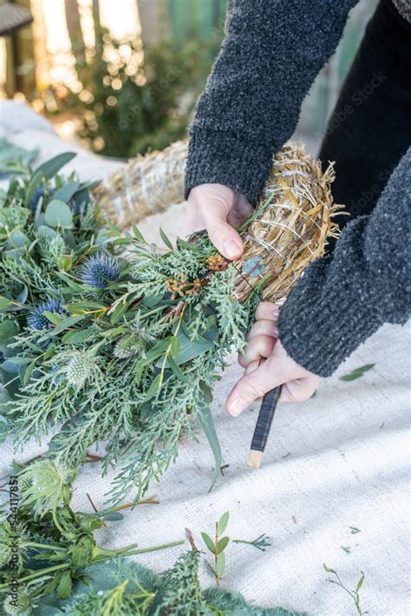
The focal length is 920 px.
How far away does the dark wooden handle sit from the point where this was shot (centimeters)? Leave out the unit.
78.8
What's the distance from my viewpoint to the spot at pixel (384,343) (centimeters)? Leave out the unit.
98.9
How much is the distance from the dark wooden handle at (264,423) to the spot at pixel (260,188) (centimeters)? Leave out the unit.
23.3
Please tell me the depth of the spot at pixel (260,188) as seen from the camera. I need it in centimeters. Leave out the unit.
88.1
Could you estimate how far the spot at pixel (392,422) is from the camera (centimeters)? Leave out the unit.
89.1
